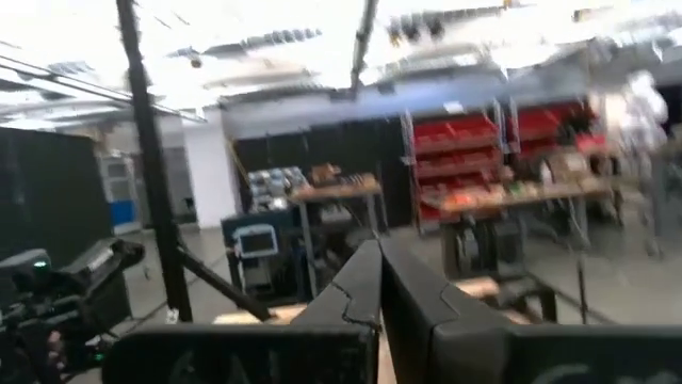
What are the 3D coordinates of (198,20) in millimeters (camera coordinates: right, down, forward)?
(-1441, -1736, 3426)

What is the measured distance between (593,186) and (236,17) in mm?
3763

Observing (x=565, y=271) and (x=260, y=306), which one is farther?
(x=565, y=271)

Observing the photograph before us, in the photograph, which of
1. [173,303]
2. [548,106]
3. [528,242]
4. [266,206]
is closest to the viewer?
[173,303]

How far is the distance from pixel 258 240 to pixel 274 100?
2.62 meters

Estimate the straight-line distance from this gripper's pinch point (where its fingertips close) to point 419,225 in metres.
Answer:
4.54

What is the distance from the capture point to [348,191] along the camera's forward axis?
2.86 m

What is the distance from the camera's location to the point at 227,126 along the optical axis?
481.9 cm

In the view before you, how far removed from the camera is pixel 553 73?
4529 mm

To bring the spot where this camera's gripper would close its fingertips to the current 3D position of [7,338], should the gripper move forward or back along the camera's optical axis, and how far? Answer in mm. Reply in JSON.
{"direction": "forward", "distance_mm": 512}

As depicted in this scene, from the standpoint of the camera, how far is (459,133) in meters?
4.48

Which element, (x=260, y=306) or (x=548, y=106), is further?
(x=548, y=106)

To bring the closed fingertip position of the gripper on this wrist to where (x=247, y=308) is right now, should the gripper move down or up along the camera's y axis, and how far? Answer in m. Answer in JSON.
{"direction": "down", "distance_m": 0.228}

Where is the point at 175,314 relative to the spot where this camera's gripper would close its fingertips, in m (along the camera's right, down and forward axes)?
(-0.364, 0.235, 0.614)

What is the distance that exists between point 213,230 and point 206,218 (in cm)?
20.9

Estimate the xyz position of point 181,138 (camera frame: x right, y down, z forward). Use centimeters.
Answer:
(-226.3, -78.7, 482.9)

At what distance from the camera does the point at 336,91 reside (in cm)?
473.4

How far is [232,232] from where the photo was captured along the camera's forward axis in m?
2.79

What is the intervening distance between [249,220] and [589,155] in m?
3.29

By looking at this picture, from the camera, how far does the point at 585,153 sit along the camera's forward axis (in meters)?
3.38

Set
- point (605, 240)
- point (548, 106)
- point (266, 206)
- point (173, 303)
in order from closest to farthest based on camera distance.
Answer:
point (173, 303) < point (266, 206) < point (605, 240) < point (548, 106)

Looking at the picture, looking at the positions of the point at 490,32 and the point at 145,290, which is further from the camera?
the point at 490,32

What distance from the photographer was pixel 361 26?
372.7cm

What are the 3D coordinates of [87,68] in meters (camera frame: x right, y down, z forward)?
(-2.696, -1.326, 3.609)

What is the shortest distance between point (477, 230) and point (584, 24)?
329.7 cm

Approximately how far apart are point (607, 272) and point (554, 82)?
2760 mm

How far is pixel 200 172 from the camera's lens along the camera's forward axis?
4816 mm
